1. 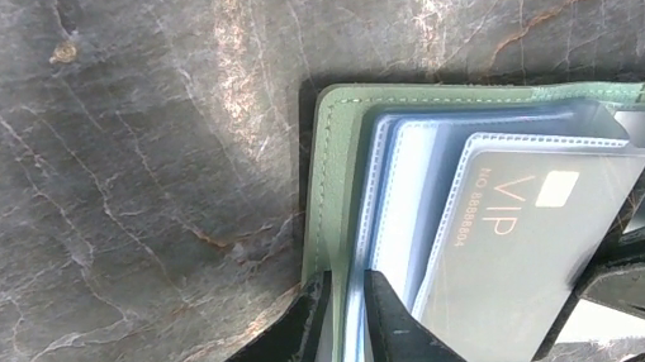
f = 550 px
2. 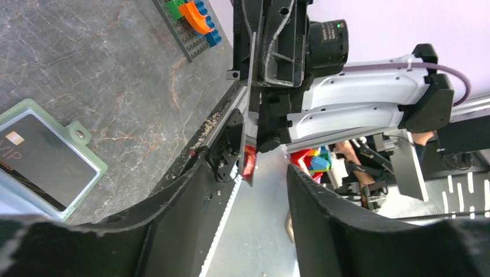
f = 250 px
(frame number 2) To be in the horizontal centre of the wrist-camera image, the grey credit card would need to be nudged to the right.
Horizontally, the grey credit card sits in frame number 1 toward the right.
